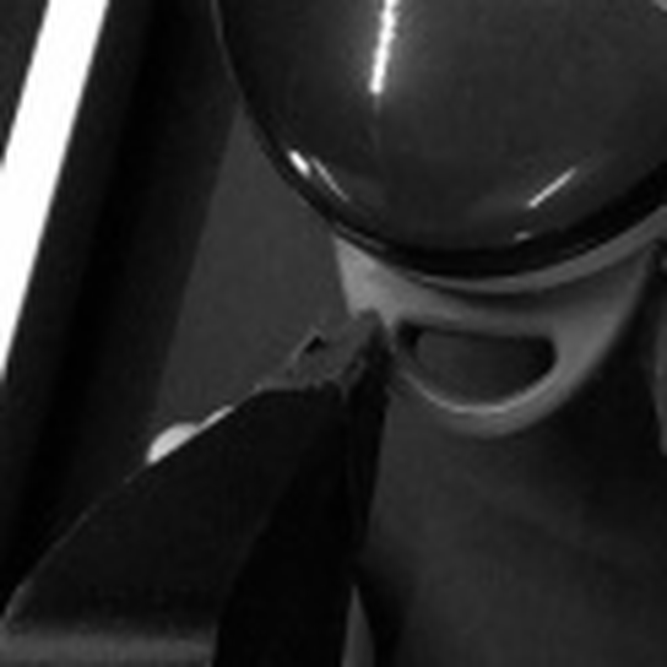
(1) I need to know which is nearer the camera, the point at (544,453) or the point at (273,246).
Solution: point at (544,453)
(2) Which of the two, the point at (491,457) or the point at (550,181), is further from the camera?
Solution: point at (491,457)
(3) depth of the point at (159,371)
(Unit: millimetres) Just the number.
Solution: 239
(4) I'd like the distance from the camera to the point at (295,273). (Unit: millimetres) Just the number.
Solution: 220
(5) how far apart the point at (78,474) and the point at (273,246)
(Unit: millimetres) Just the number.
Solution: 75
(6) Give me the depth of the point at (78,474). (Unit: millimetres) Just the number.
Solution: 250
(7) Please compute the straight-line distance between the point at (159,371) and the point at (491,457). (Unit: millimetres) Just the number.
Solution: 96
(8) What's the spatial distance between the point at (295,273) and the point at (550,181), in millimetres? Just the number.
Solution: 126
